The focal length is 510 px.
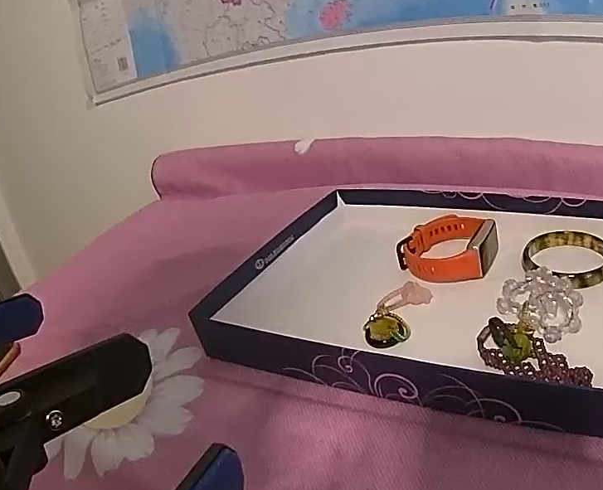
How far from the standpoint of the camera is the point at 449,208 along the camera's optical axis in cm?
38.0

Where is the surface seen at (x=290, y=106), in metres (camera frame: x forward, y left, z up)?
(0.560, 0.017, 0.154)

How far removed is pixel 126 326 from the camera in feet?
1.26

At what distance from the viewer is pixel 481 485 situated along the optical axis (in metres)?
0.18

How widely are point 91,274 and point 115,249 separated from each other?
5.0cm

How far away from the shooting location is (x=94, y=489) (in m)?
0.24

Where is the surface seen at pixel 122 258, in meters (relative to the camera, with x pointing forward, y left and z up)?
(0.515, 0.191, -0.009)

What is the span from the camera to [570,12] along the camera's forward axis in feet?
1.12

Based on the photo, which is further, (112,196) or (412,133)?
(112,196)

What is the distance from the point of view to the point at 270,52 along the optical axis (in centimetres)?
54.5

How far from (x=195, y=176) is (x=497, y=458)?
0.55 meters

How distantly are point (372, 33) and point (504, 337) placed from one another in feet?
1.10

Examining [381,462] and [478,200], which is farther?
[478,200]

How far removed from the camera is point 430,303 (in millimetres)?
303

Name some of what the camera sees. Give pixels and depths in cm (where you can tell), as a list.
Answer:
- clear bead bracelet [547,305]
- green pendant [388,329]: 28.0 cm
- green stone [517,342]: 23.6 cm
- orange watch band [446,247]
- shallow dark purple box [245,351]: 29.1 cm
- mottled green bangle [568,259]

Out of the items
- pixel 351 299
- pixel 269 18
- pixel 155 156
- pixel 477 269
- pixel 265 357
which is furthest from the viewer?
pixel 155 156

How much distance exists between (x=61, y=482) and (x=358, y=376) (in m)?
0.19

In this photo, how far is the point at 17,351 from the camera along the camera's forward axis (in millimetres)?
398
